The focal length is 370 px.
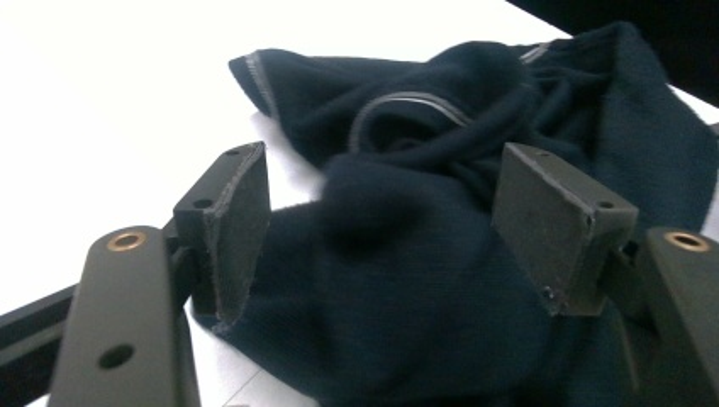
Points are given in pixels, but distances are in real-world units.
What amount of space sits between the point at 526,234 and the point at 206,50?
0.32 meters

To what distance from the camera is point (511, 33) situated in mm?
428

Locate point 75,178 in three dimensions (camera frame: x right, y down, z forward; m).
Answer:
(-0.175, -0.015, 0.225)

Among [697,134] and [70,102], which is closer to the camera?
[697,134]

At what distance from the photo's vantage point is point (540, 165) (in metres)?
0.09

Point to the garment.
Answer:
(407,297)

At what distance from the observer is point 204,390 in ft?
0.56

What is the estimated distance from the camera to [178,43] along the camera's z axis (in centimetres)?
31.6

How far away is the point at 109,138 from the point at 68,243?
0.08 metres

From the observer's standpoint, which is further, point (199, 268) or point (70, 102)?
point (70, 102)

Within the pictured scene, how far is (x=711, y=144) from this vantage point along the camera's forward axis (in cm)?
22.1

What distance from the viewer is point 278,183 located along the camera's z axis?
9.81 inches

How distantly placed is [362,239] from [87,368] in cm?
12.0

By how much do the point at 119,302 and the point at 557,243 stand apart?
89 millimetres

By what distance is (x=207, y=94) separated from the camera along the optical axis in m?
0.29

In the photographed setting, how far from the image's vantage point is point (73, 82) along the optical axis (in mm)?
271

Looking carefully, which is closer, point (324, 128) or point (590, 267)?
point (590, 267)

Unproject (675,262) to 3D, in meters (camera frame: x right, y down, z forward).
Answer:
(0.056, 0.010, 0.065)
